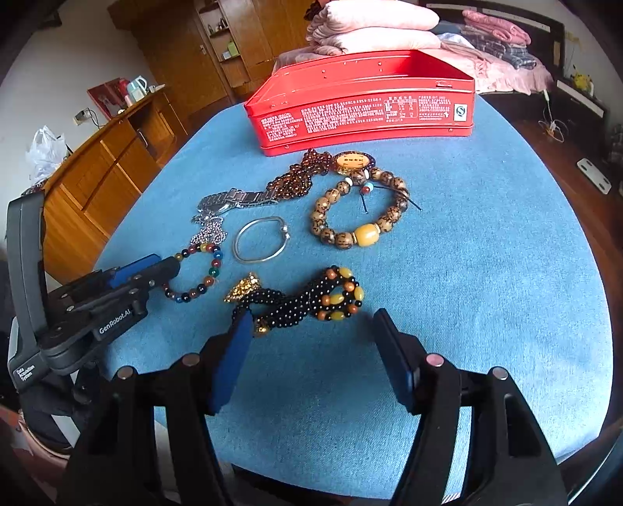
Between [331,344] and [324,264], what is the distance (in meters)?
0.052

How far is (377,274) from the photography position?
5.49 inches

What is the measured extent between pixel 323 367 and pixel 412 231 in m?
0.102

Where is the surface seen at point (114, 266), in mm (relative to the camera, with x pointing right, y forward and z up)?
(-256, 230, -15)

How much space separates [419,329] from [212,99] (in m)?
4.100

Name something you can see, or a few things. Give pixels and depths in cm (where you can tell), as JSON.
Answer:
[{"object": "open red tin", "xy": [361, 109], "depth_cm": 19.9}, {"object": "black bead strand", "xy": [303, 299]}]

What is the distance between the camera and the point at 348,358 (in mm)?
116

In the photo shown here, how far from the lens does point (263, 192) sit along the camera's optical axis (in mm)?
213

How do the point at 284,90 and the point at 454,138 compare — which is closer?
the point at 454,138

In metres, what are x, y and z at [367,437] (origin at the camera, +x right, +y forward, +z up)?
(0.027, 0.089, -0.088)

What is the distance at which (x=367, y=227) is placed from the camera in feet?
0.483

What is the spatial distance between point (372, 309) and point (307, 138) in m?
0.190

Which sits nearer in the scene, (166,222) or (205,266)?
(205,266)

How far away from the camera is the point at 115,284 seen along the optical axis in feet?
0.499

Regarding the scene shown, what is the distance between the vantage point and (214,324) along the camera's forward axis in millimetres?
149

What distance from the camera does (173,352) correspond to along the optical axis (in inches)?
5.61

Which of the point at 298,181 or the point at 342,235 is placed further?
the point at 298,181

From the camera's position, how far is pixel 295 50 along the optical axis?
146.4cm
